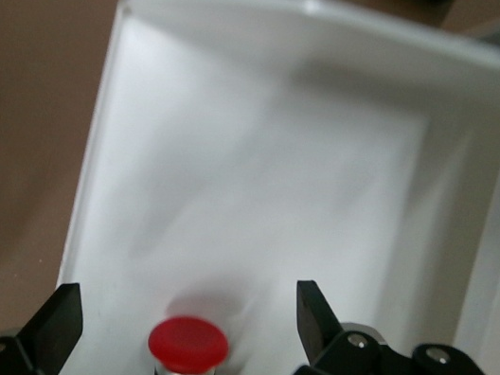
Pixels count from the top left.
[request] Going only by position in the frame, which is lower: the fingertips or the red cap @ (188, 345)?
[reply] The red cap @ (188, 345)
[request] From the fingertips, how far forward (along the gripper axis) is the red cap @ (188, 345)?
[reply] Around 1.5 in
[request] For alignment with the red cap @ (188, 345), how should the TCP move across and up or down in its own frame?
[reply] Left by 0.1 in, down by 2.1 in
